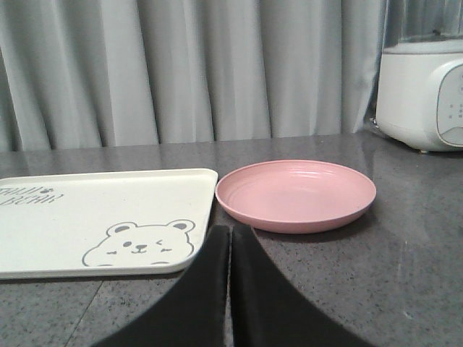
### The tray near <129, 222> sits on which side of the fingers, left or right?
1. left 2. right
1

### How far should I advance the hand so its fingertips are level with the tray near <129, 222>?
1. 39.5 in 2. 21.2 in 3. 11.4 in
3

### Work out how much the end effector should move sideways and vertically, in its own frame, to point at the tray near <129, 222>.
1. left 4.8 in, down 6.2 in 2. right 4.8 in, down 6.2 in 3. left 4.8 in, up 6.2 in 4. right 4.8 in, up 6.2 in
1

